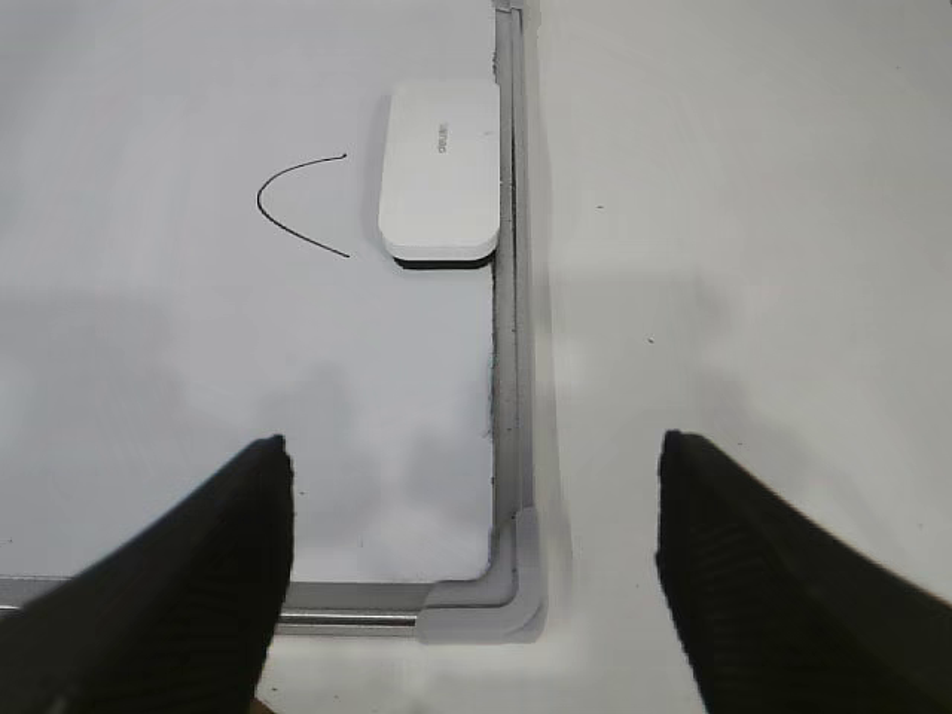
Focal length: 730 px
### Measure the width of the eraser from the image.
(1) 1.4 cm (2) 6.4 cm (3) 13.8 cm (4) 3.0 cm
(2) 6.4 cm

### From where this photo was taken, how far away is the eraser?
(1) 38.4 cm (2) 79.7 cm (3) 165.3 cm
(1) 38.4 cm

